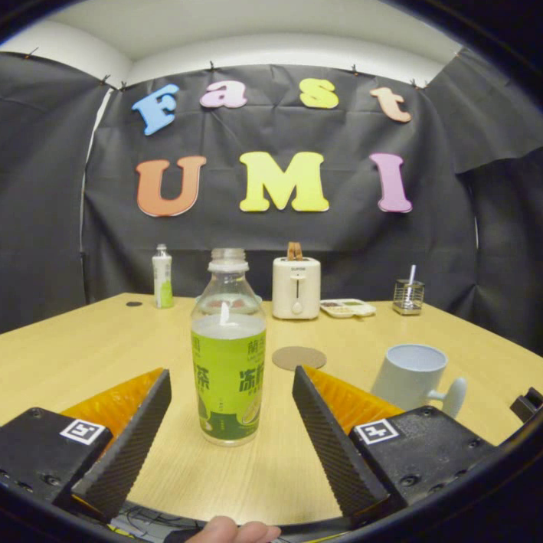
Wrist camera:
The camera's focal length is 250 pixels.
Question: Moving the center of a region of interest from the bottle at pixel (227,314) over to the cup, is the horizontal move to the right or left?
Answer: Right.

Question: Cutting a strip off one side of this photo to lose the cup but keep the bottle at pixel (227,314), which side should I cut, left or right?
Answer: Right.

